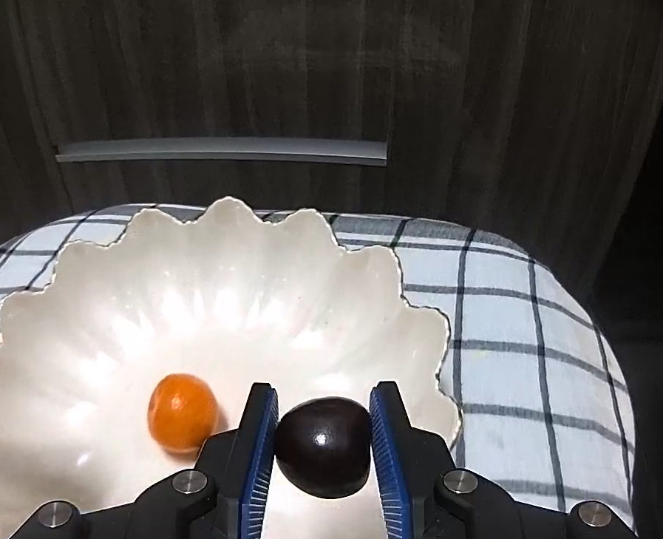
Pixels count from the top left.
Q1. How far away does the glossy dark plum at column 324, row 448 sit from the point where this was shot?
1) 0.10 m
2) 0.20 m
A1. 1)

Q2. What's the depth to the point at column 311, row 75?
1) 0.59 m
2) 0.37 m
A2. 1)

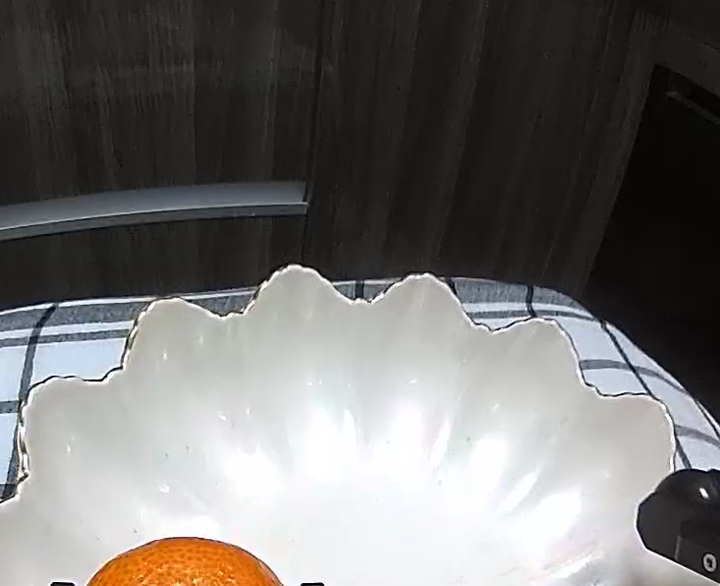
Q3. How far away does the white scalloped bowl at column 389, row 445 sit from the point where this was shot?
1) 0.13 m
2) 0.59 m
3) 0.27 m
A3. 3)

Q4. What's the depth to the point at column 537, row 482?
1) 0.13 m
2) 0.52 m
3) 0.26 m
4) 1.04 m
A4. 3)

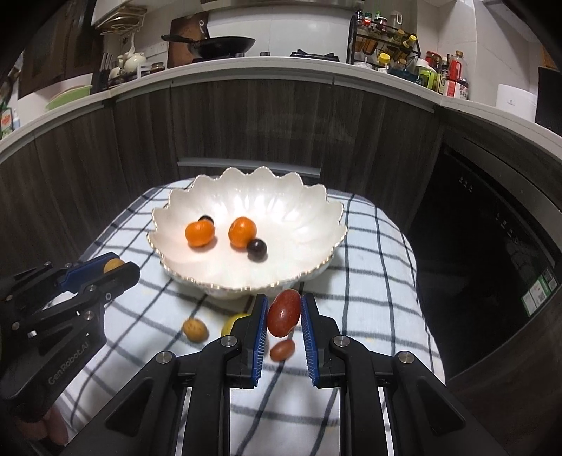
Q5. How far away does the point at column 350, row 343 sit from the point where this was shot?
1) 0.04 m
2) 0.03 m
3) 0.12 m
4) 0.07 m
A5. 4)

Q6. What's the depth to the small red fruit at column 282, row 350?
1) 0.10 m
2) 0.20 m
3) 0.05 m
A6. 2)

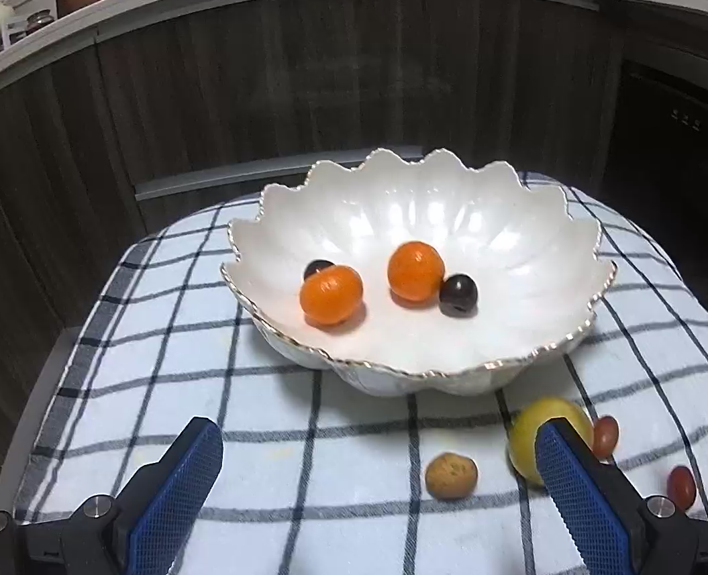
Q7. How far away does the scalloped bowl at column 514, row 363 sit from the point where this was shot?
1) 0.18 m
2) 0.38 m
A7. 1)

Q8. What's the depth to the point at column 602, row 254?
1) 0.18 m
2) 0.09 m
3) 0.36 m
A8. 3)

